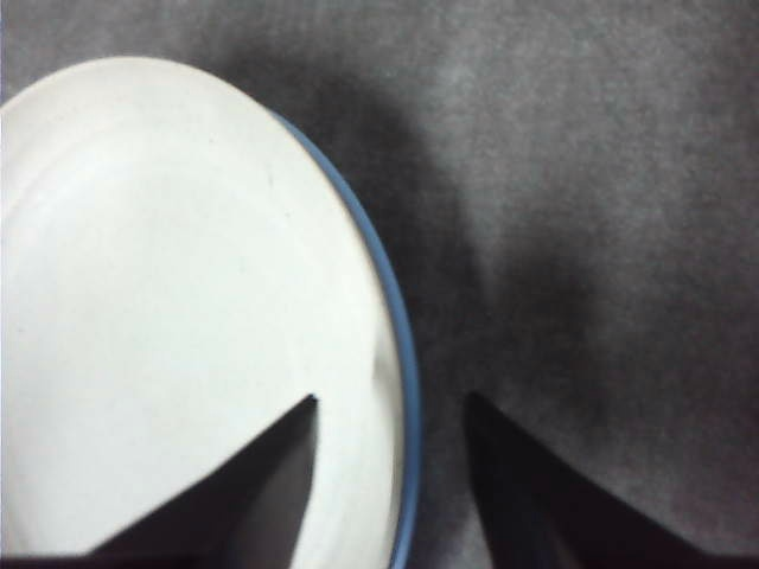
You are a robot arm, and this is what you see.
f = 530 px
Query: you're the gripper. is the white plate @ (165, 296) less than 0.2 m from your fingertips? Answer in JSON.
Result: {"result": true}
